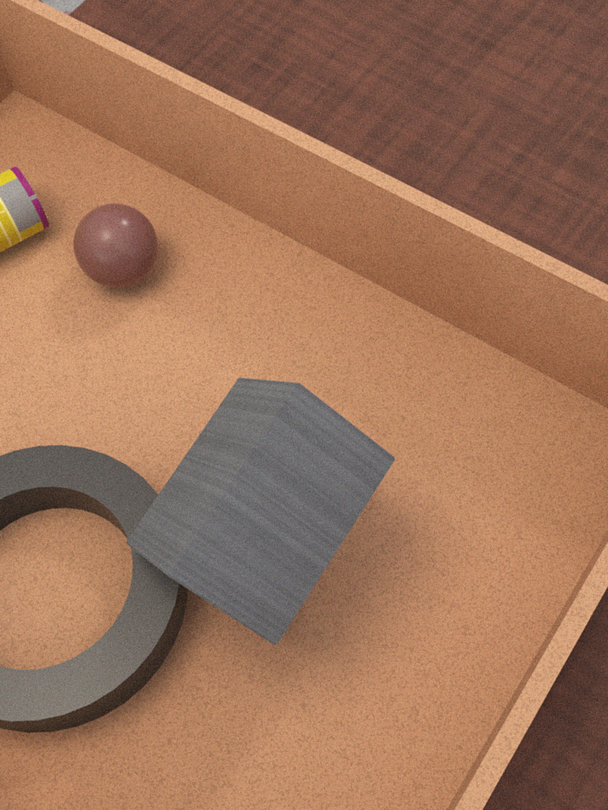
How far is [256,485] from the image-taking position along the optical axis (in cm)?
35.5

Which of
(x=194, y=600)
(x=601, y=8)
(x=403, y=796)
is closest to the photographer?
(x=403, y=796)

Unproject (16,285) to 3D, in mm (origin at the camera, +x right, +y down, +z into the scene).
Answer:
(-141, -59, 502)

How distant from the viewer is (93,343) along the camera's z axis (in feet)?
1.593

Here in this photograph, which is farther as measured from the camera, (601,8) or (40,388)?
(601,8)

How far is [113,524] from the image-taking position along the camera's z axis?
44.3cm

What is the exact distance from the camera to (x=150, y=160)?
534 mm

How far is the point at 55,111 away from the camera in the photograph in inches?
21.84

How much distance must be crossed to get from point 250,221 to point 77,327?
102mm

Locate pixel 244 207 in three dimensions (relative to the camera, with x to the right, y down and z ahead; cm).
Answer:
(-3.0, -10.0, 51.5)

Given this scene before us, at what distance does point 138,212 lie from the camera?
0.481 metres

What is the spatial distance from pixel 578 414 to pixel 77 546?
0.753 feet

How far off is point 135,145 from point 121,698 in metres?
0.283

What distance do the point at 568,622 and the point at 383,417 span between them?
14.6cm

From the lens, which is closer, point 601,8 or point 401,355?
point 401,355

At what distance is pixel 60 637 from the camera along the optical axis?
42.0 centimetres

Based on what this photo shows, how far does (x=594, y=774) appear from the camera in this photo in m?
0.393
